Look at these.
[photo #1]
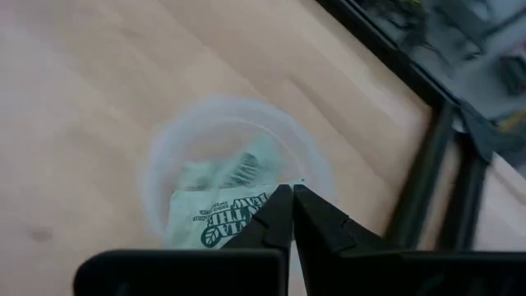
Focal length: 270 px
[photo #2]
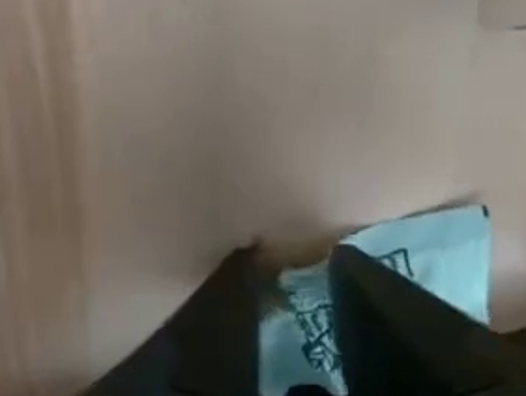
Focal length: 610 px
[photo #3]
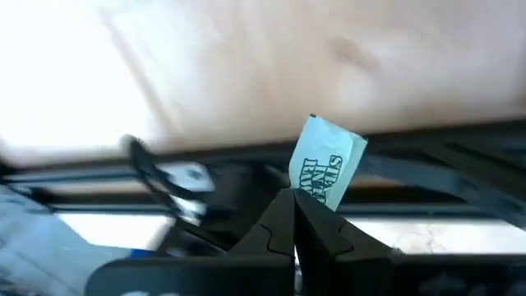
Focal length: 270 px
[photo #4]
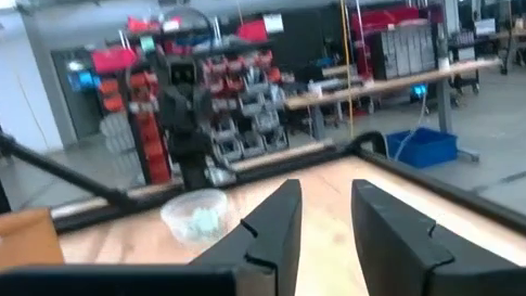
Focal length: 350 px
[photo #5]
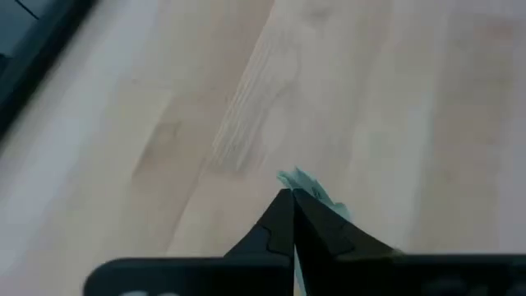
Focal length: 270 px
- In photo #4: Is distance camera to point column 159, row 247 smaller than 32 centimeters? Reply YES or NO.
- NO
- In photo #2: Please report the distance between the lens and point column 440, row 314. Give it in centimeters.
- 7.9 centimeters
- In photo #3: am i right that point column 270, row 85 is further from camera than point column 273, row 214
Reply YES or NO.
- YES
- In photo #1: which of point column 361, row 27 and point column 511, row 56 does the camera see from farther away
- point column 511, row 56
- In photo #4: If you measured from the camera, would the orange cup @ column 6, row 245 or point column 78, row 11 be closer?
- the orange cup @ column 6, row 245
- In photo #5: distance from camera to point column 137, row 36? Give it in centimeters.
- 23.0 centimeters
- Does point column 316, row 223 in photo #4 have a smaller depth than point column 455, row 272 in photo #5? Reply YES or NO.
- NO
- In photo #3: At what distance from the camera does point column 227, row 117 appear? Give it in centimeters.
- 21.7 centimeters
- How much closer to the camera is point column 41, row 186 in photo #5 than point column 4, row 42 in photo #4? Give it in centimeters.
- 483.2 centimeters
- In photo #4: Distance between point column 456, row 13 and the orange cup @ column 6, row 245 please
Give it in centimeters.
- 610.4 centimeters
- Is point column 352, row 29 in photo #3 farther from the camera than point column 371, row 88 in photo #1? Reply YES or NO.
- NO
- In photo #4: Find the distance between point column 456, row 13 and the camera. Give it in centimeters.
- 509.6 centimeters
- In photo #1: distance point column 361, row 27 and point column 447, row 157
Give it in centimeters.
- 18.1 centimeters
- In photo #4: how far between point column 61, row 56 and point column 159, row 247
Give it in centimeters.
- 560.1 centimeters
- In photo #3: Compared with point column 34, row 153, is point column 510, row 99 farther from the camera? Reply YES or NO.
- NO
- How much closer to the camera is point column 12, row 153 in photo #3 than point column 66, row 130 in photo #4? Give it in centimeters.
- 506.6 centimeters
